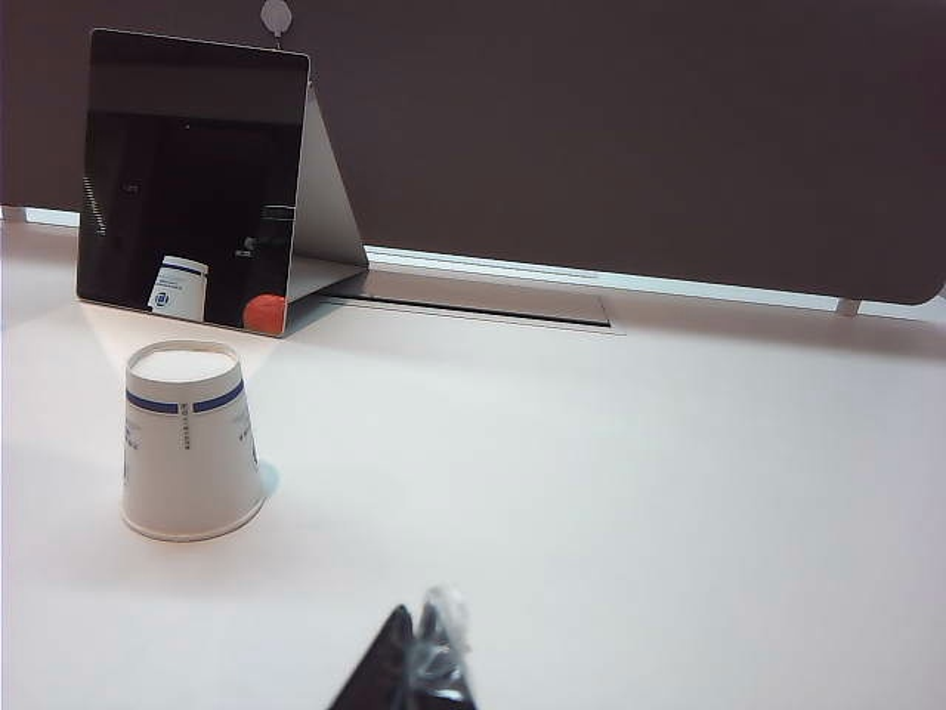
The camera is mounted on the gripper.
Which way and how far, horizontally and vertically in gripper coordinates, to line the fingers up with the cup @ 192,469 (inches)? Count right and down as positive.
-5.5, 5.7
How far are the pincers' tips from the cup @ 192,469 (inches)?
10.9
